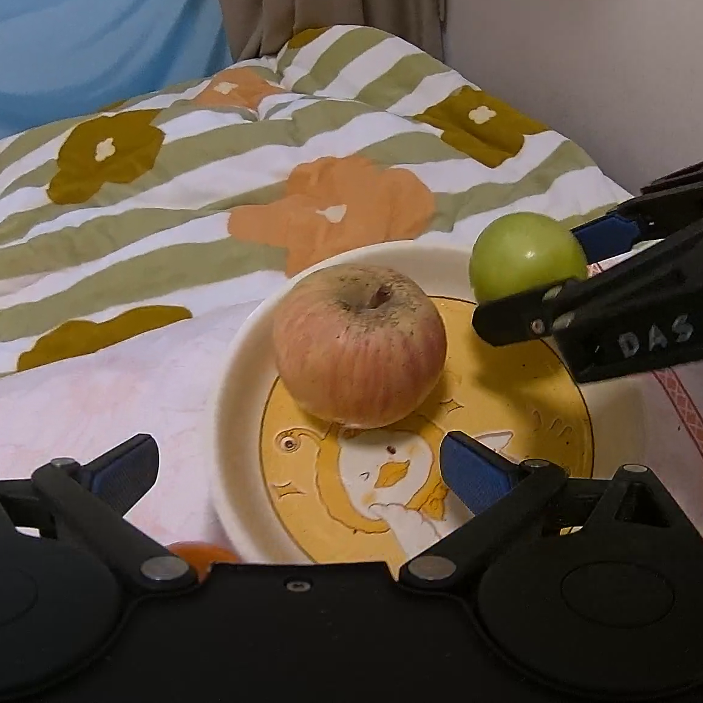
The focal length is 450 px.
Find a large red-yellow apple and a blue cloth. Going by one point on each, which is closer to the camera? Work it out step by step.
Large red-yellow apple: at (359, 337), depth ≈ 16.3 cm
Blue cloth: at (105, 11), depth ≈ 94.8 cm
Comparison: 16.3 < 94.8
Closer to the camera: large red-yellow apple
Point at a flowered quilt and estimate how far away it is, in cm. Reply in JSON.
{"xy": [68, 238], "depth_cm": 63.4}
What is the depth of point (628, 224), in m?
0.153
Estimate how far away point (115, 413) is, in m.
0.234
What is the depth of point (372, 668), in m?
0.043
